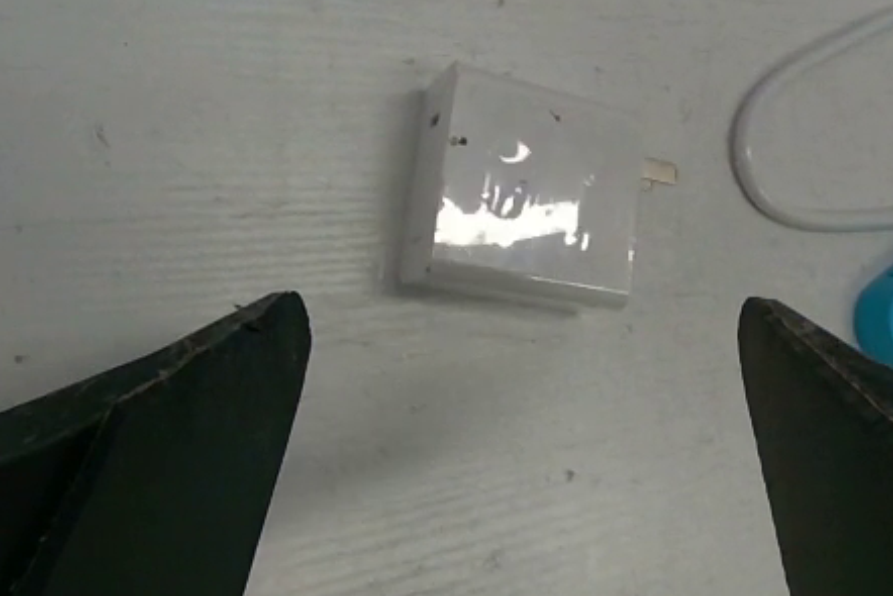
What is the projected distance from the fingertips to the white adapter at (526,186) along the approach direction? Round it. 2 in.
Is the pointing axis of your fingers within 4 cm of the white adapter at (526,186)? Yes.
